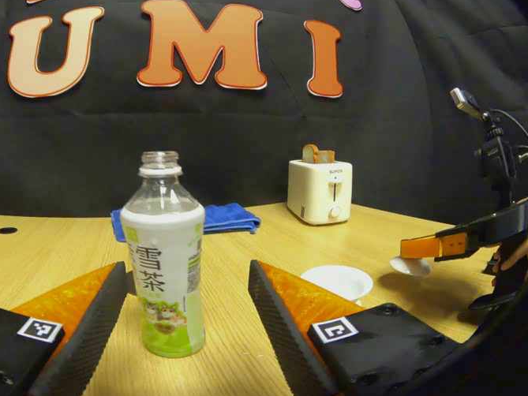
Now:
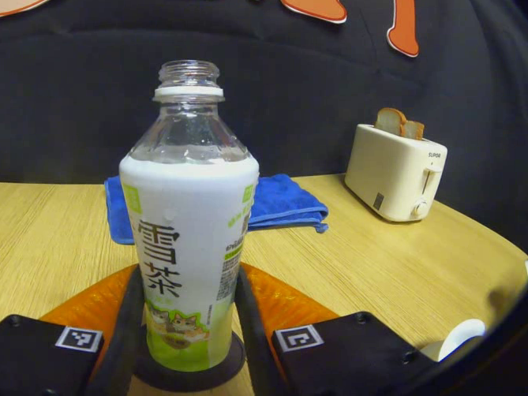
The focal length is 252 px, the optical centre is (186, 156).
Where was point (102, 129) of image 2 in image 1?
[107, 178]
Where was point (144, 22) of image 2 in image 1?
[129, 108]
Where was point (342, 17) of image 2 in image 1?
[263, 83]
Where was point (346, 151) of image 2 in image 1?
[284, 180]
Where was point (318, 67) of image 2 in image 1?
[249, 124]
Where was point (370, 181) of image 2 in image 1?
[297, 198]
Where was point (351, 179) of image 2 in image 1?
[289, 201]
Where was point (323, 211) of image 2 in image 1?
[255, 221]
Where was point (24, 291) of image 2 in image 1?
[60, 262]
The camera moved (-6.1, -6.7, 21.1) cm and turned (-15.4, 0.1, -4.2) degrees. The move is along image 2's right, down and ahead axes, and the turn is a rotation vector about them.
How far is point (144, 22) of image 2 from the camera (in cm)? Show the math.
In image 1: (129, 108)
Lens distortion: too large to triangulate
Estimated depth ≈ 32.3 cm
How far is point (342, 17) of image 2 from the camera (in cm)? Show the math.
In image 1: (263, 83)
Lens distortion: too large to triangulate
Estimated depth ≈ 33.9 cm
